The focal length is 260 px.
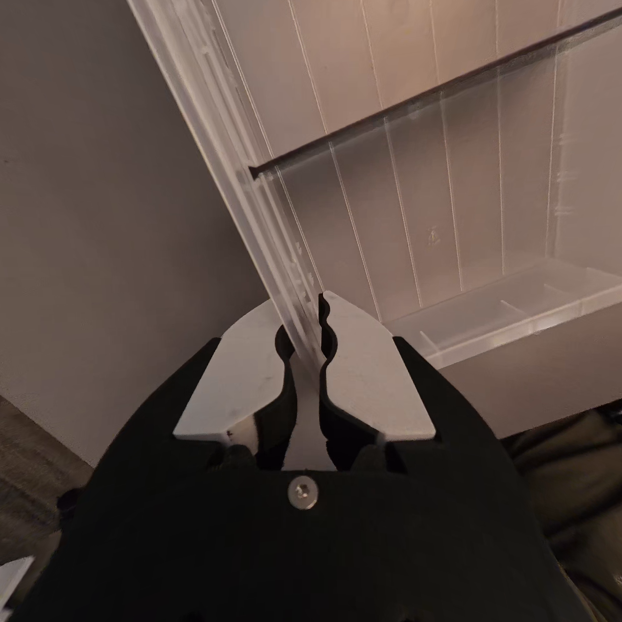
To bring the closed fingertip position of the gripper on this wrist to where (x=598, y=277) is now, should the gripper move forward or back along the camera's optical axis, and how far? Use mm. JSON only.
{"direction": "forward", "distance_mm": 38}

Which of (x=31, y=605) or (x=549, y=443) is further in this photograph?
(x=549, y=443)

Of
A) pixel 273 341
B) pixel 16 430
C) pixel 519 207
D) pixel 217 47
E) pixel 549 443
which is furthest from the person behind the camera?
pixel 16 430

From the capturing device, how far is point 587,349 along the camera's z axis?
0.257 metres

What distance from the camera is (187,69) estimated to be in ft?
0.224

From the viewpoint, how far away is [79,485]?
1.285 m

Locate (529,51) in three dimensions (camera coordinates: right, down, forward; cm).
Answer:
(11.6, -13.8, 13.8)

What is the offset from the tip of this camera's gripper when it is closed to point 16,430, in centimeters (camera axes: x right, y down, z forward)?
(-123.6, 50.9, 95.1)

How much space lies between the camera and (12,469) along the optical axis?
1.186 m

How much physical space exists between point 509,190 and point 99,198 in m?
0.263

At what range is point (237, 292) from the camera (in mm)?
188

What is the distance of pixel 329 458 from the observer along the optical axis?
0.921ft

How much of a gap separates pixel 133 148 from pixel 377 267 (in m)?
0.165

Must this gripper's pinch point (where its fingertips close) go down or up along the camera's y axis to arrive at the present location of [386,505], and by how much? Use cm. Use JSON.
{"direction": "down", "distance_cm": 4.5}

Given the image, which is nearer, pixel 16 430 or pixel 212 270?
pixel 212 270

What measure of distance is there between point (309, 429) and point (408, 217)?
0.687ft

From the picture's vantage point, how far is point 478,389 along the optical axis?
10.35 inches

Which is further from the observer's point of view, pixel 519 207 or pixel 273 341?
pixel 519 207

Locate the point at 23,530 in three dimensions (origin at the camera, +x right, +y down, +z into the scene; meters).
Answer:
(-1.519, 1.162, 1.380)

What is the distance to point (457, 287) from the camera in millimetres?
209

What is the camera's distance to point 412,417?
2.66 inches

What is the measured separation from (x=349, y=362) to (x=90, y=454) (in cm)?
28.6

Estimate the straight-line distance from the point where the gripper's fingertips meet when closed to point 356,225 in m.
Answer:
0.068

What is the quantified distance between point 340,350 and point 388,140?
14.1 centimetres

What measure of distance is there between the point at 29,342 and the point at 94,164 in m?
0.136

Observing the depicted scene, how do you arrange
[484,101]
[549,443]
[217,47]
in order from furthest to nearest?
[549,443]
[484,101]
[217,47]

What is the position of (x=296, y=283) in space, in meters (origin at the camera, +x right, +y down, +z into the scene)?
(-0.006, -0.011, 0.110)
